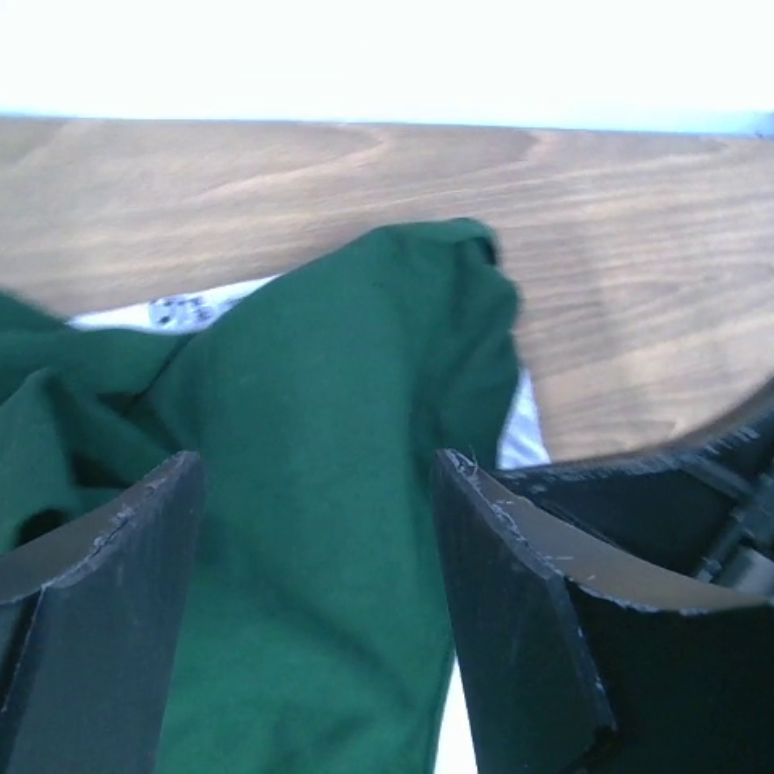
**Question:** Determine if the end effector, advanced 4.1 cm along its pointing direction, would still be short of the white cloth @ (x=189, y=313).
**Answer:** yes

**Question:** How far should the hand move laterally to line up with the white cloth @ (x=189, y=313)? In centimetres, please. Round it.
**Answer:** left: 4 cm

